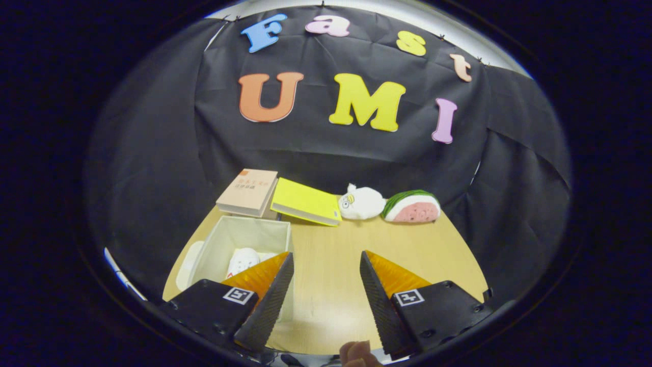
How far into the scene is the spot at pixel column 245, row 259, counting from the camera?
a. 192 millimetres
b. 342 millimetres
b.
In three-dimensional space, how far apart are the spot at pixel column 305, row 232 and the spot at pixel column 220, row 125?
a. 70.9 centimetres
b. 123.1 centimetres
a.
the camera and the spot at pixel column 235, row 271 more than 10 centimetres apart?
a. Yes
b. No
a.
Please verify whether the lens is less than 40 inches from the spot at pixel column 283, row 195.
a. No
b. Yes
b.
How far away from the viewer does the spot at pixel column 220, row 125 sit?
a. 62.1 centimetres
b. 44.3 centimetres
a.
